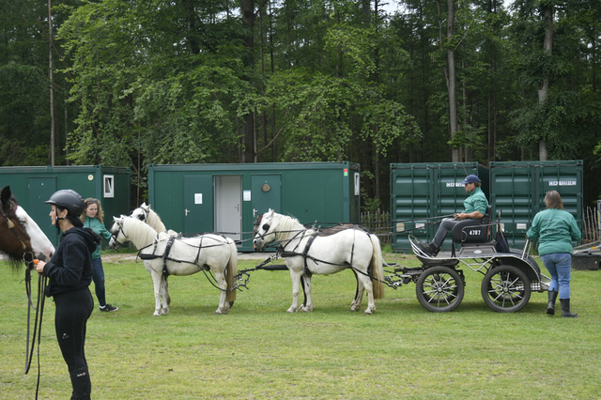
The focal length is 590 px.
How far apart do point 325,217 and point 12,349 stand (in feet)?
36.5

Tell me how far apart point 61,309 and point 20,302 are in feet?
22.6

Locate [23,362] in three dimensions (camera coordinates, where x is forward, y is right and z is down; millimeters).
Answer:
(6297, -2982, 1751)

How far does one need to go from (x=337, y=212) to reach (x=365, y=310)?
8150 mm

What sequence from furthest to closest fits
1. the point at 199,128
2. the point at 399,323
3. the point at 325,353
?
the point at 199,128 → the point at 399,323 → the point at 325,353

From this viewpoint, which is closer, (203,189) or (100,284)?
(100,284)

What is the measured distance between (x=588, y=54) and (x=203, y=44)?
1998 cm

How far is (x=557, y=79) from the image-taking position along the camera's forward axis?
74.9 ft

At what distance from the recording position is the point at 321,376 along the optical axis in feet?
18.5

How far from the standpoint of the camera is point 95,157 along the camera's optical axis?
79.1ft

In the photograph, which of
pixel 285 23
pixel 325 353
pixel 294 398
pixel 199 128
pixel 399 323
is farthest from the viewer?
pixel 285 23

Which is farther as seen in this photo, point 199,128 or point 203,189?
point 199,128

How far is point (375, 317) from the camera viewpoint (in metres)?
8.69

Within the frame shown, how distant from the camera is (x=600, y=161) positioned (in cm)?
2606

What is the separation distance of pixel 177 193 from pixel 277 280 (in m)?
6.05

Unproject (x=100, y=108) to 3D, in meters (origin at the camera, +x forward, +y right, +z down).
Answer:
(23.16, -7.92, -3.62)

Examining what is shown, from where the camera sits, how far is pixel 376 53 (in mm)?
29609

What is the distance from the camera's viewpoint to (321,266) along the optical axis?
9219 millimetres

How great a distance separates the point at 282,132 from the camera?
26.8 meters

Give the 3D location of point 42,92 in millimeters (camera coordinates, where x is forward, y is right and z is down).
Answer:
(28500, -12539, -5230)

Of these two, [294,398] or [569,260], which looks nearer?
[294,398]

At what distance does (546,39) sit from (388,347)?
763 inches

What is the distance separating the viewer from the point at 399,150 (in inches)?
1407
